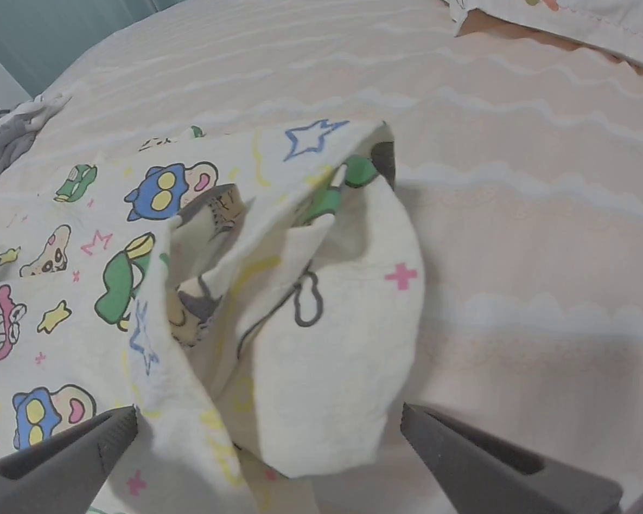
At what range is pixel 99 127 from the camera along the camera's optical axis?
0.947 feet

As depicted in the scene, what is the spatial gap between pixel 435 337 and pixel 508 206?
8.2cm

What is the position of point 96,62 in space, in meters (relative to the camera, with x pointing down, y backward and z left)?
(-0.681, -0.636, 0.708)

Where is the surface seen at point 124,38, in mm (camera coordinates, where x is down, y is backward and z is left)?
(-853, -733, 687)

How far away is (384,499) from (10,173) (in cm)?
73.1

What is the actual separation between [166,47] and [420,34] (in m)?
0.467

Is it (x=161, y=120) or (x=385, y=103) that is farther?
(x=161, y=120)

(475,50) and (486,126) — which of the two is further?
(475,50)

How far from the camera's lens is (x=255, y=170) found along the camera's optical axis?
0.120m

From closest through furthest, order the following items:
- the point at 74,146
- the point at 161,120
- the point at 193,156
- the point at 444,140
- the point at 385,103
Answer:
the point at 193,156 → the point at 444,140 → the point at 385,103 → the point at 161,120 → the point at 74,146

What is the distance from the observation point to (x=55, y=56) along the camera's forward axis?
3.757ft

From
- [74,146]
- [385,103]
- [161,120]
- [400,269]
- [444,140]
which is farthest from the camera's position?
[74,146]

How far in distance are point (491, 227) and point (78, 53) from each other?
2353mm

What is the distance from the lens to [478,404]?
0.319 feet

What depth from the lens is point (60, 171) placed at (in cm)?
25.3

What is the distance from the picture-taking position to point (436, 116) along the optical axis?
0.178m

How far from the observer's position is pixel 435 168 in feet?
0.511

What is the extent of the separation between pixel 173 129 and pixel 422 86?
0.714 feet

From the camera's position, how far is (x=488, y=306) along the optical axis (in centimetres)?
11.5

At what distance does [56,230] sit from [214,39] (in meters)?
0.404

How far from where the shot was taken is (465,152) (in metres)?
0.159

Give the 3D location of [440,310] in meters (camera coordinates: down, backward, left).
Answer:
(0.022, -0.118, -0.051)

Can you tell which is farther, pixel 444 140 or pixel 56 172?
pixel 56 172
